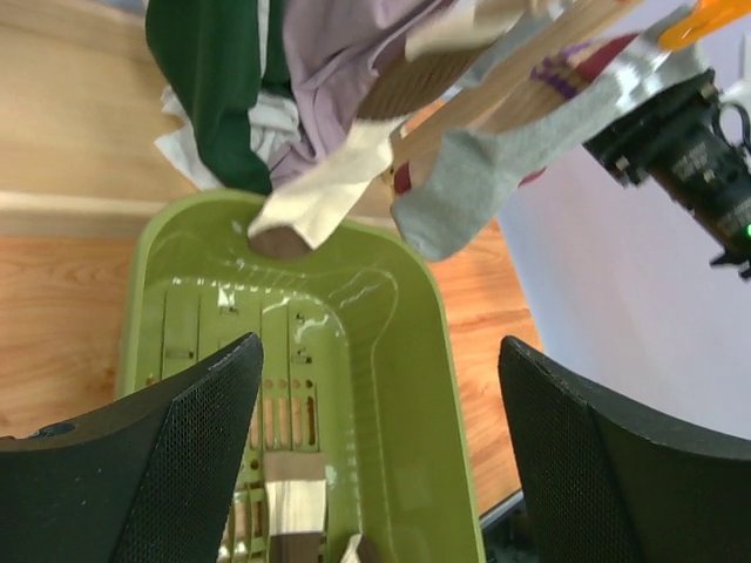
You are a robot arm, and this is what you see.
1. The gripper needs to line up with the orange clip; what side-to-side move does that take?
0.175 metres right
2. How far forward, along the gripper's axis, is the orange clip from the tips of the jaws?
about 0.207 metres
